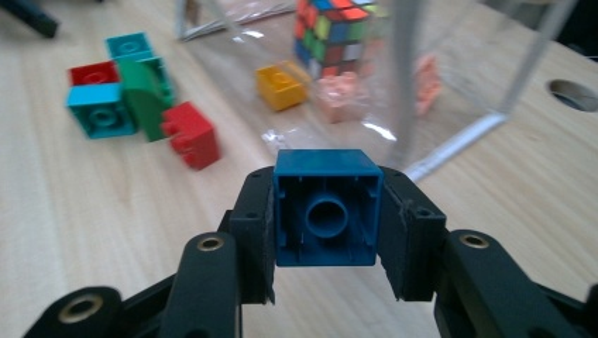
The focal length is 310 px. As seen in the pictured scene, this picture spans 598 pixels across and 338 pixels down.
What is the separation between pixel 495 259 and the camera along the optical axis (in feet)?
0.198

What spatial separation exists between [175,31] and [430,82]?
23.7 cm

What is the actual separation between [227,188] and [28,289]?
0.113m

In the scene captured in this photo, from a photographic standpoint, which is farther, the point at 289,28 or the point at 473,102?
the point at 289,28

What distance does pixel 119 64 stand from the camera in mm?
196

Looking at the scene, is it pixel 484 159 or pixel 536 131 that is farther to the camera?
pixel 536 131

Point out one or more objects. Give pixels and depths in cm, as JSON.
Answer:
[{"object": "puzzle cube", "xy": [332, 31], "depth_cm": 23.4}, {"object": "blue building block", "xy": [327, 210], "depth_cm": 9.8}]

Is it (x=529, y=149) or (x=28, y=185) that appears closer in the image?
(x=28, y=185)

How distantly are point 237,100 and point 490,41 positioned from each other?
0.985ft

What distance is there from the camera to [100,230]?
17.7cm

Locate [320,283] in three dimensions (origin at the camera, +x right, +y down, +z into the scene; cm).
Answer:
(1.2, 6.3, 16.8)

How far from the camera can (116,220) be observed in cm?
18.1

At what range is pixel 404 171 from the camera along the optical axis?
0.217 m

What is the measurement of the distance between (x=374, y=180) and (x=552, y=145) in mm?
249

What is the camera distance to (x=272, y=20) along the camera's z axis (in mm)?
335

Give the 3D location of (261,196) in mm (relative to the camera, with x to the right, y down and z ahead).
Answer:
(-10, 7, 82)

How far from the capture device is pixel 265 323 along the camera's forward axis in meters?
0.154

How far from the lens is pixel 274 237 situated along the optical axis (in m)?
0.088
